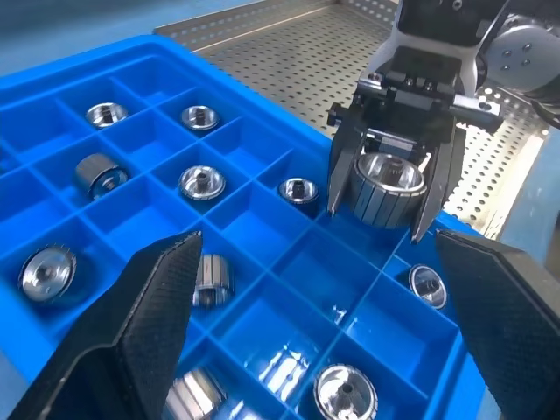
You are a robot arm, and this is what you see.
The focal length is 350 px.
Input: Say how far the surface at (387, 336) is from the surface at (487, 213). Answer in a sentence.
Output: A straight line from the surface at (387, 336) to the surface at (487, 213) would be 18.0 cm long.
Input: Please tell me the depth of the surface at (124, 93) as seen from the camera. Tell me briefly.
Output: The surface at (124, 93) is at a depth of 29.4 cm.
Input: is the surface at (487, 213) more distant from the lens than the surface at (241, 383)
Output: Yes
